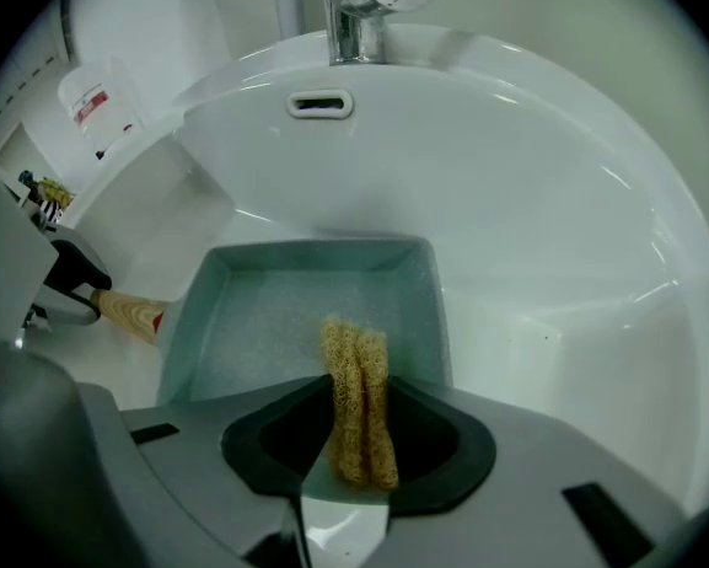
**From where the camera sits, does pixel (305, 224) lie nearer than the pan at (296, 317)? Answer yes or no.**
No.

**Which is farther away in this picture, pixel (250, 335) or pixel (519, 247)? Tell me briefly.**
Pixel (250, 335) is deeper.

**How far away from the viewer does pixel (371, 234) sit? Tell me briefly.**
Maybe 0.149 m.

**Let me know the depth of pixel (339, 398). Tell me briefly.**
0.096 m, roughly.

**What's nearer the camera in this picture, pixel (375, 216) or pixel (356, 160)? Tell me briefly.**
Pixel (356, 160), it seems.

**Say how far pixel (305, 224) is from the pan at (296, 317). Tell me briefly.**
The distance is about 0.094 m.

